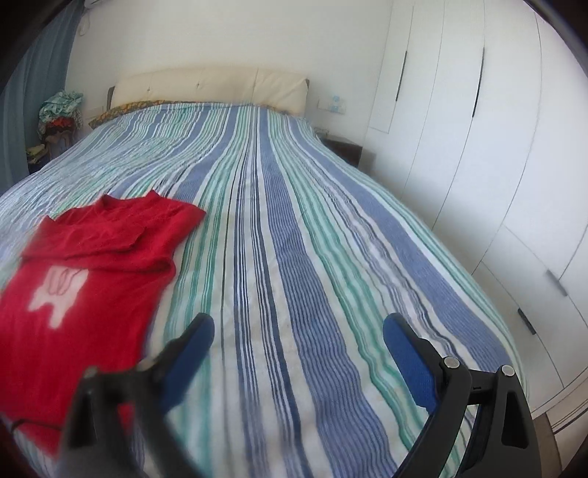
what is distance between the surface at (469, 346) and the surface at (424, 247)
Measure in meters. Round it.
0.20 m

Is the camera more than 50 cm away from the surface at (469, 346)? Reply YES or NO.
NO

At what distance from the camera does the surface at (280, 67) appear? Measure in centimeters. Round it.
136 cm

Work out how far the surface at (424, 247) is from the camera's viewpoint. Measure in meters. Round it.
0.37 m

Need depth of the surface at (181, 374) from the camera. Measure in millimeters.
66 mm

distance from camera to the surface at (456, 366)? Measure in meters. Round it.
0.06 m

